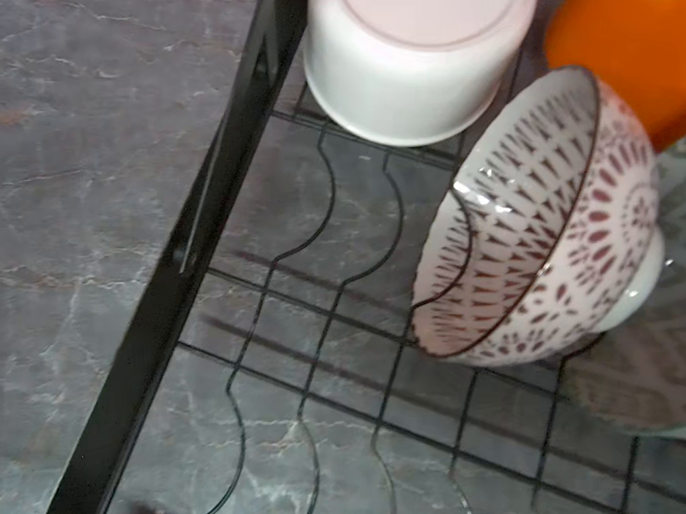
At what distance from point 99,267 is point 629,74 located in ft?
0.918

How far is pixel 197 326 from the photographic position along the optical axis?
0.783ft

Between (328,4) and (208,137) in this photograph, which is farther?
(208,137)

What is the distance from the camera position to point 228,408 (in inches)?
8.92

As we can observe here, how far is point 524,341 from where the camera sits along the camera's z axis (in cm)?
16.0

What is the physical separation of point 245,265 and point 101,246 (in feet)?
0.276

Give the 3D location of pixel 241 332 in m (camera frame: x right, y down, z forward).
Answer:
(-0.056, 0.038, 0.239)

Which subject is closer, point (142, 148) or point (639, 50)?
point (639, 50)

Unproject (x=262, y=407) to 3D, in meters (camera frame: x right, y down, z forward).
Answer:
(-0.042, 0.072, 0.228)

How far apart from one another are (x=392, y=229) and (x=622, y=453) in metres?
0.150

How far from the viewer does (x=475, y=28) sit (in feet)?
0.693

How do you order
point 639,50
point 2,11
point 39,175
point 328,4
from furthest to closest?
point 2,11 > point 39,175 > point 639,50 > point 328,4

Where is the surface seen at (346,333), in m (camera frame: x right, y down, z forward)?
(0.000, 0.038, 0.244)

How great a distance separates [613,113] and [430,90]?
0.081 m

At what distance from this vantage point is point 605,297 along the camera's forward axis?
0.157 meters

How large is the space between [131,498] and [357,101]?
21.4 centimetres

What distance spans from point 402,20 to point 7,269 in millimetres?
240

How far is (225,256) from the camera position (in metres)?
0.252

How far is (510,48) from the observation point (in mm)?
215

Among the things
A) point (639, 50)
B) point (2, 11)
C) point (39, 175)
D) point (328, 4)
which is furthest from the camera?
point (2, 11)

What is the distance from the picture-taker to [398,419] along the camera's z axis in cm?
23.4

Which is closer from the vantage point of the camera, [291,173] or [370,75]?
[370,75]

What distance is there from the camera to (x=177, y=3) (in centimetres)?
30.2
